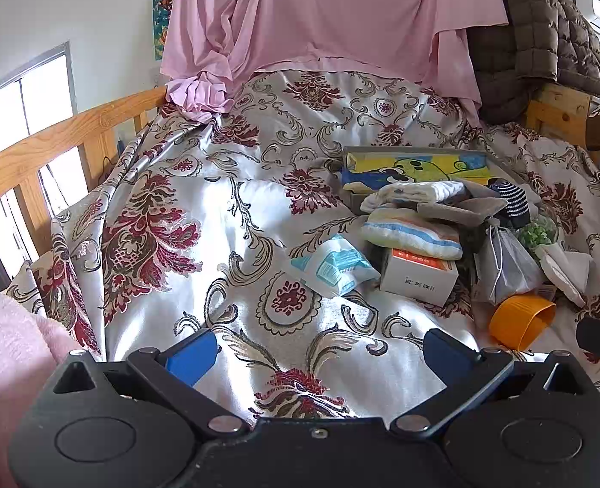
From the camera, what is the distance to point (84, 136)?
1.533 ft

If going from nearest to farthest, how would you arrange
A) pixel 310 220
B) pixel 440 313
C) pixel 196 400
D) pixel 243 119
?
pixel 196 400 → pixel 440 313 → pixel 310 220 → pixel 243 119

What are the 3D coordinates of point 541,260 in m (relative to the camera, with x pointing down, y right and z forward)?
(0.017, 0.275, 0.289)

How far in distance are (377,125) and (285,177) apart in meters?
0.319

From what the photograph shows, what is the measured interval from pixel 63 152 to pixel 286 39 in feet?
2.913

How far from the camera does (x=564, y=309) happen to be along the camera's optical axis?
0.931ft

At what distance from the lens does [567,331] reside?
0.851 feet

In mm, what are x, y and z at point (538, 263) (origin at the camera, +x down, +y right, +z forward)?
(20, 280, 300)

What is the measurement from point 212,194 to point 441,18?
0.951 metres

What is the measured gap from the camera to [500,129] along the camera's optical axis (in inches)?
30.20

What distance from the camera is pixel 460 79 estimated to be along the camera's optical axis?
31.19 inches

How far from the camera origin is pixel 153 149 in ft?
1.682

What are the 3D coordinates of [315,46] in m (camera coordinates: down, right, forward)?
(-0.701, 0.045, 0.980)

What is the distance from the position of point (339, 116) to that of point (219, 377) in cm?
69.0

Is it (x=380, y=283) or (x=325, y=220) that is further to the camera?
(x=325, y=220)

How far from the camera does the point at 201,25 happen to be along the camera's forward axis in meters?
0.979

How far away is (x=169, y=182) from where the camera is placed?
0.365 m

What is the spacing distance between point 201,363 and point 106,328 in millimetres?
186

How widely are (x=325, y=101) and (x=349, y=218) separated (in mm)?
481

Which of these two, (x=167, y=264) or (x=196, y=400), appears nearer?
(x=196, y=400)

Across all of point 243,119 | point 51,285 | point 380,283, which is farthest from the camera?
point 243,119

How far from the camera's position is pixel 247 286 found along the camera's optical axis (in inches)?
13.42

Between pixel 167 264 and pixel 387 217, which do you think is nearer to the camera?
pixel 167 264
